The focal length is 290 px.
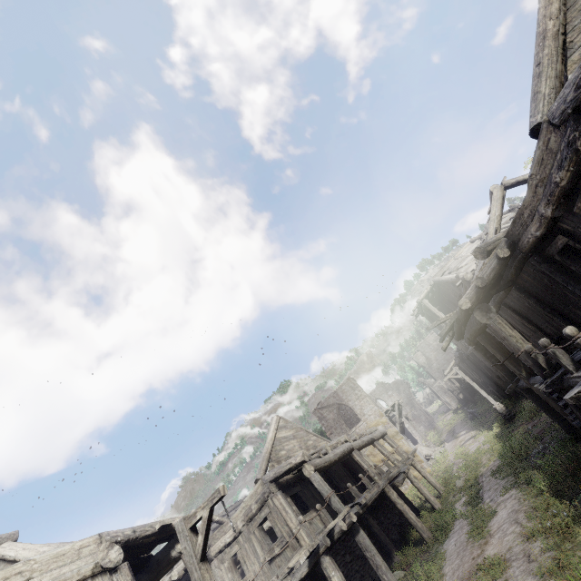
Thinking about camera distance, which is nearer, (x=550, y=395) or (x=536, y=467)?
(x=550, y=395)

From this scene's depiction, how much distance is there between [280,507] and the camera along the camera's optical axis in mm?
12109

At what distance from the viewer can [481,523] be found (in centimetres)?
934

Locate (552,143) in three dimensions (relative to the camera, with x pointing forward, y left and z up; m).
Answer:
(5.09, -4.59, 2.57)

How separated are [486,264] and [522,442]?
9848 millimetres

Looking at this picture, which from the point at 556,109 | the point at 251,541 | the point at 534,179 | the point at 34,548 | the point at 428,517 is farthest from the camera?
the point at 428,517

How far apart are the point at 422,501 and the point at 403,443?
22.3ft

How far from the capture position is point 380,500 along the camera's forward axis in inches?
664

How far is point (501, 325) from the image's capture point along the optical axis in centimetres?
796

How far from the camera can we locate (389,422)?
29562 mm

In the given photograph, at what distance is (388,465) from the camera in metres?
17.0

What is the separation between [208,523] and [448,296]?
26.6 m

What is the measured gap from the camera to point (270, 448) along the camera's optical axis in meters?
15.3

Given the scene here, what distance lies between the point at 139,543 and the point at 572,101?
1308 centimetres

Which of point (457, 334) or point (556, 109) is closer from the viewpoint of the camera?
point (556, 109)

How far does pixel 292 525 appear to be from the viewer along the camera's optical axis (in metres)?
11.6

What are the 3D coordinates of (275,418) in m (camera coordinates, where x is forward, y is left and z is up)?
(17.94, 0.92, -7.88)

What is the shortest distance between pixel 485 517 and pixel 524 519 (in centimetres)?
256

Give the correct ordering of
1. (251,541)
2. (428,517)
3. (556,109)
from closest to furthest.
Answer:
(556,109) < (251,541) < (428,517)

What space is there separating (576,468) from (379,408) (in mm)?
26210

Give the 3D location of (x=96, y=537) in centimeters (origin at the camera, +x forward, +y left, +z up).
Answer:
(718, 479, -611)

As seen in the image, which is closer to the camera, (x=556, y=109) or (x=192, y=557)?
(x=556, y=109)

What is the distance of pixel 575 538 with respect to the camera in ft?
18.4
